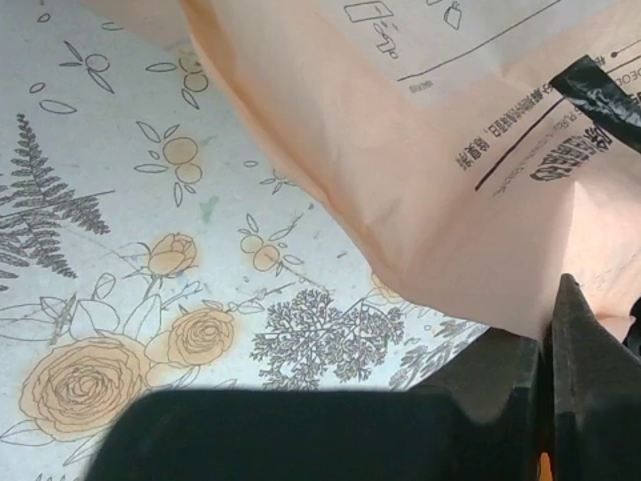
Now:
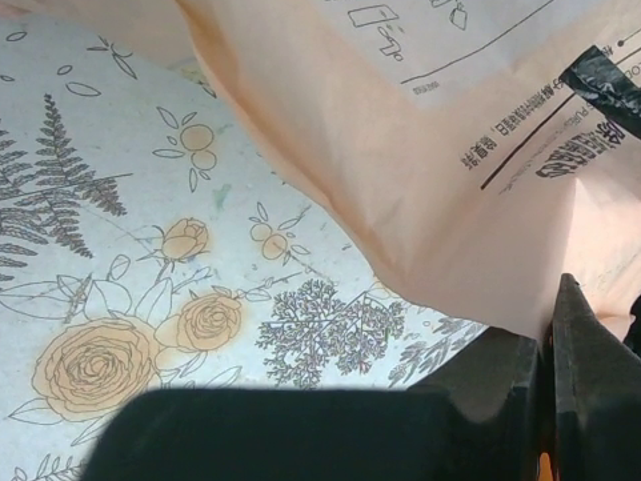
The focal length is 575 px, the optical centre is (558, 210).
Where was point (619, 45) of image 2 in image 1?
[612, 56]
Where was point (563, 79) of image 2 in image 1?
[553, 84]
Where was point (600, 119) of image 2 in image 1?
[588, 124]
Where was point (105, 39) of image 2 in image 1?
[80, 53]
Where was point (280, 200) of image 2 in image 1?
[270, 211]
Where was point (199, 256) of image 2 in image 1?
[187, 271]
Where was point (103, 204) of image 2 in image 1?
[84, 223]
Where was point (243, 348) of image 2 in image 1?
[237, 360]
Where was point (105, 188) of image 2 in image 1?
[87, 207]
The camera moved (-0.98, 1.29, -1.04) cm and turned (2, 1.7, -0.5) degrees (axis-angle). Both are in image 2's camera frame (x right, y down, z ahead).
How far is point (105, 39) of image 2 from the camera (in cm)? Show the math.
Match in image 1: (80, 53)
Lens distortion: too large to triangulate
Depth: about 21.3 cm
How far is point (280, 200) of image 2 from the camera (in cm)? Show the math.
Match in image 1: (270, 211)
Lens distortion: small
Without the rotation = (270, 211) rotated by (-2, -1.7, 0.5) degrees = (248, 229)
Shift in x = 248 - 280 = -32 px
Pixels from centre = 248 - 558 = -310 px
Depth = (focal length * move right - pixels from centre * move ahead) / shift = (575 * (-0.98) - (-310) * (-1.04)) / (-32) = (-563.5 - 322.4) / (-32) = -885.9 / (-32) = 27.7 cm
